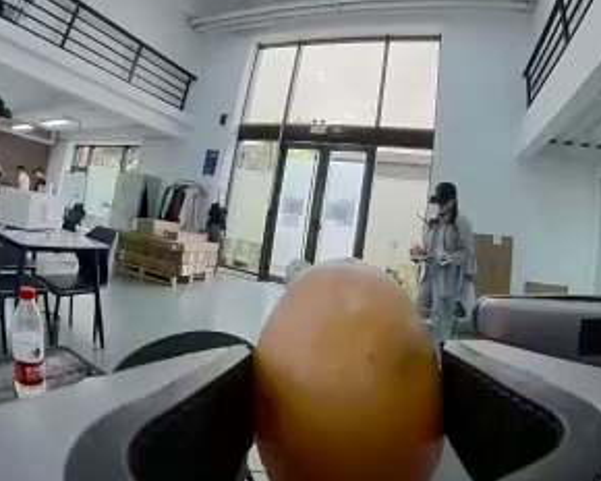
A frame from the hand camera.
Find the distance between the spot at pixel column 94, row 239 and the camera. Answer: It's 216.7 centimetres away.
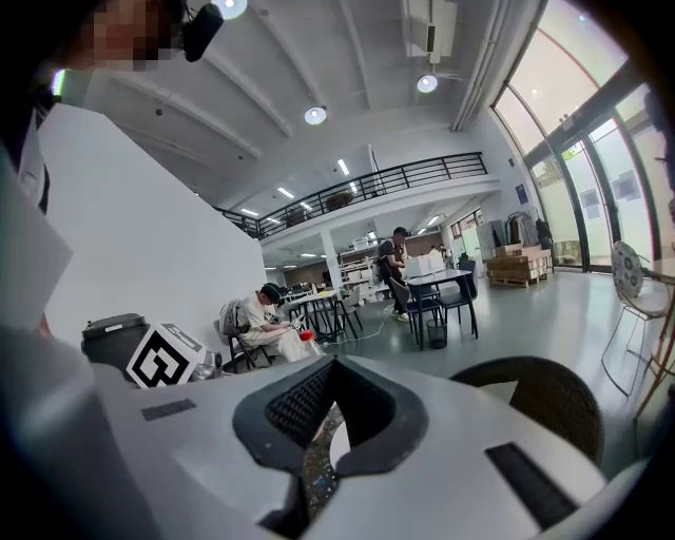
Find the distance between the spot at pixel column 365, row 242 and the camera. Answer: It's 424.3 centimetres away.
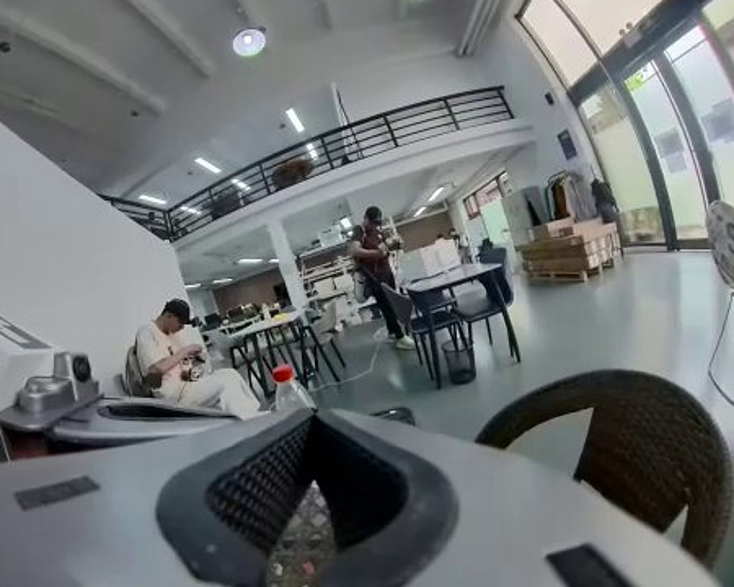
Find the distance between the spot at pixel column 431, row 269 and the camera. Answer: It's 202.5 centimetres away.
